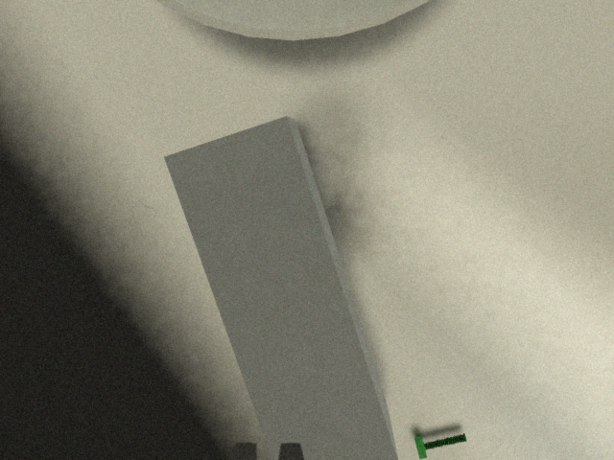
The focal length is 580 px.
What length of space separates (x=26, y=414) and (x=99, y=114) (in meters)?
0.147

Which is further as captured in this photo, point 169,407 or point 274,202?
point 169,407

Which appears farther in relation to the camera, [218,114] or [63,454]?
[63,454]

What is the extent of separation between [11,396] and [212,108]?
0.167m

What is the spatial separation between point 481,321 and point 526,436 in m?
0.060

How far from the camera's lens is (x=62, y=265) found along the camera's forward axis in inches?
10.38

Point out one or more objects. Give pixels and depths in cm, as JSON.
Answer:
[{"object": "block", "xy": [283, 292], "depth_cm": 21.1}, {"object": "bolt", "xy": [438, 443], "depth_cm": 26.3}]

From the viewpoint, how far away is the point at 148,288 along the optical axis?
26.4 cm

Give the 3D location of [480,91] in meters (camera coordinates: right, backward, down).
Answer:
(0.073, -0.243, -0.058)

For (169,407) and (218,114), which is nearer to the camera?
(218,114)

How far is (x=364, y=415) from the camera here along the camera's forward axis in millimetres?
218

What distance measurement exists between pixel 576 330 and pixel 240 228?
15.9cm

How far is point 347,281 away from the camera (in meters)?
0.259

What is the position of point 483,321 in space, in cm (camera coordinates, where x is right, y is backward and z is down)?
(7.9, -25.9, 4.1)

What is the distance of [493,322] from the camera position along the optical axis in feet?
0.850

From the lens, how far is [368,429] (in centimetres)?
21.9

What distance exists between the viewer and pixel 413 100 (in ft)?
0.804

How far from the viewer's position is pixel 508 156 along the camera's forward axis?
0.247 m
